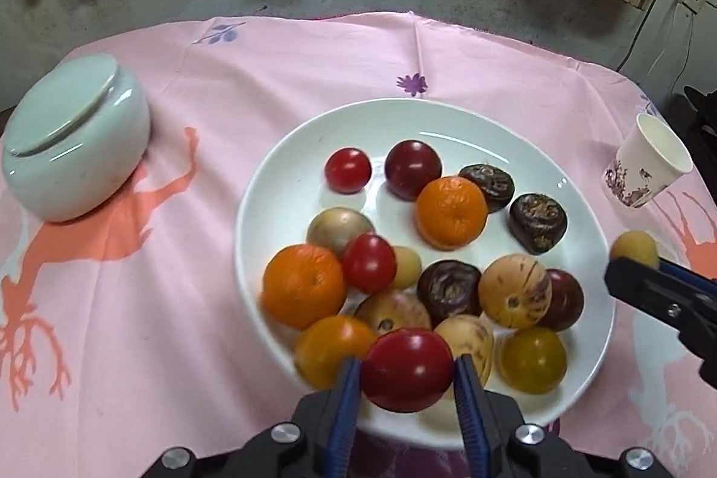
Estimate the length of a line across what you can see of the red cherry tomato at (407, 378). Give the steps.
Actual size: about 3.0 cm
Opposite edges: (407, 328), (407, 413)
Size in the image = 413 - 328 = 85 px
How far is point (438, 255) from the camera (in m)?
0.249
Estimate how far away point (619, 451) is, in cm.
21.3
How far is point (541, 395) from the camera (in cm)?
19.8
